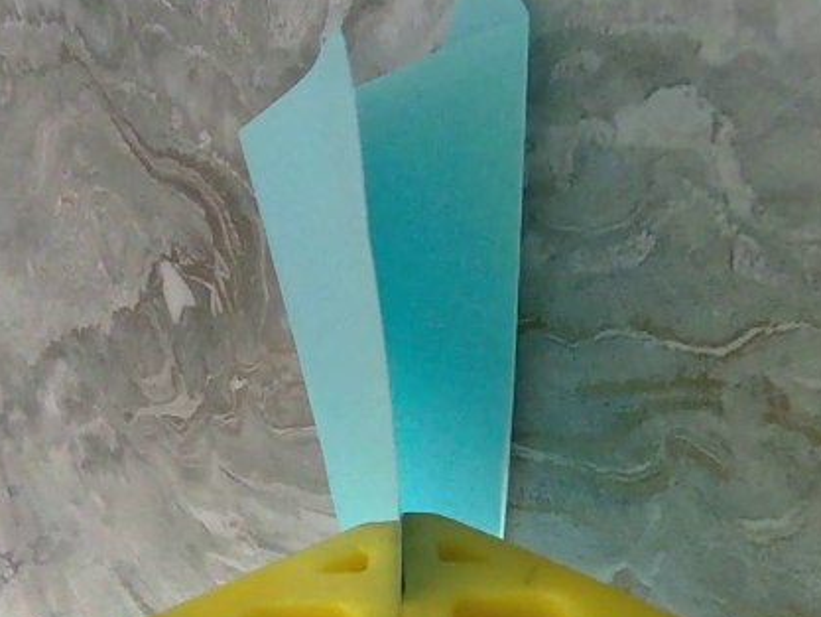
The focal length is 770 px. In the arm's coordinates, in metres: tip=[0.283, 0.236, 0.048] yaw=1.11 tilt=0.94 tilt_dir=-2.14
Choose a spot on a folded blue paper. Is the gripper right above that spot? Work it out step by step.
Folded blue paper: pixel (442, 284)
Spot straight below the gripper: (582, 462)
Offset right in the image ≈ -0.027 m
Offset up in the image ≈ 0.020 m
Image right, in the arm's axes = (cos(yaw), sin(yaw)) = (cos(1.11), sin(1.11)) = (0.445, 0.896)
Image up, in the arm's axes = (-sin(yaw), cos(yaw)) = (-0.896, 0.445)
Move = offset right × image right + offset up × image up = -0.027 × (0.445, 0.896) + 0.020 × (-0.896, 0.445) = (-0.030, -0.015) m
New position = tip + move = (0.283, 0.236) + (-0.030, -0.015) = (0.253, 0.221) m
Distance to move = √((-0.030)² + (-0.015)²) = 0.034 m
Lined up (within 0.02 m)? 0.034 ≥ 0.02, so no
